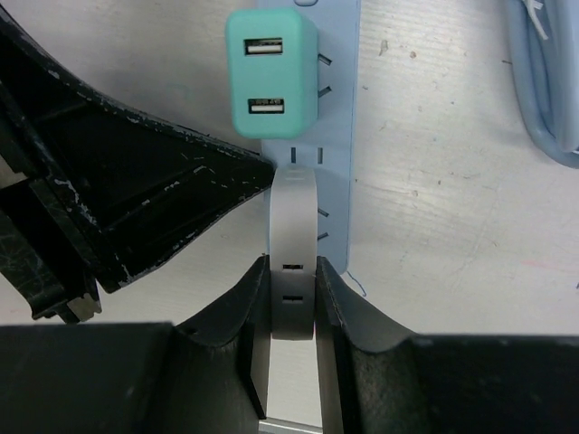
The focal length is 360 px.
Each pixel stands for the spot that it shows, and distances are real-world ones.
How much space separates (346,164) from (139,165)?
88 mm

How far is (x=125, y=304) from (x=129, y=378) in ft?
0.79

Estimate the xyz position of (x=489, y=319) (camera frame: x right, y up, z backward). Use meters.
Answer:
(0.128, -0.064, -0.234)

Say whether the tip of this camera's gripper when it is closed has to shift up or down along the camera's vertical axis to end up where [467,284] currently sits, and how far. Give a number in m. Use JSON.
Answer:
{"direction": "down", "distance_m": 0.021}

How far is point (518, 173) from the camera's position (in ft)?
0.64

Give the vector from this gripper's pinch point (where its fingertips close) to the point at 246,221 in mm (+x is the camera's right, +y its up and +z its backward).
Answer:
(-29, 19, -66)

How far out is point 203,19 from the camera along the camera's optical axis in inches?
6.87

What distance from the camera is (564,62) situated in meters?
0.15

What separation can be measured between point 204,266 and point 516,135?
0.641ft

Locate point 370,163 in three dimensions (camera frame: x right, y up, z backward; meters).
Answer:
(0.041, 0.033, -0.197)

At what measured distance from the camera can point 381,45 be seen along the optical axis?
0.17 metres

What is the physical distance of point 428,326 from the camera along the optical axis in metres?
0.24

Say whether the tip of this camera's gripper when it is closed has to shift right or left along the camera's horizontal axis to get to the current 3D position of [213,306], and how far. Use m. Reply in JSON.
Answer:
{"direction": "left", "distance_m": 0.019}

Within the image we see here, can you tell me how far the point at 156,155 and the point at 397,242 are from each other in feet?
0.47

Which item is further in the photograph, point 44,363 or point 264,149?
point 264,149

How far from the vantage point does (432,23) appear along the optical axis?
16.9cm

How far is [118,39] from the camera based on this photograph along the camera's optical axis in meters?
0.18

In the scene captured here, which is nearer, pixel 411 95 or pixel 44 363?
pixel 44 363

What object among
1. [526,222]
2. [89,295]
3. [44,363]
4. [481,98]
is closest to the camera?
[44,363]

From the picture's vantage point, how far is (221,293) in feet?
0.78

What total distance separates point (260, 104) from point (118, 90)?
4.53 inches

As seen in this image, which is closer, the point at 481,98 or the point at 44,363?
the point at 44,363

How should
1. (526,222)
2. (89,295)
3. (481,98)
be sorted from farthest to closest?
(526,222) > (481,98) > (89,295)

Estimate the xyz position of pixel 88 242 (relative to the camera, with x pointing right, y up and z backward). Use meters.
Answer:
(-0.070, -0.007, -0.118)

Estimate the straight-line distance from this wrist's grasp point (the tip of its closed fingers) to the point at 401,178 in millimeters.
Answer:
89

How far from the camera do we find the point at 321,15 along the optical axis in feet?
0.47

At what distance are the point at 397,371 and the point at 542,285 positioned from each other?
0.24 metres
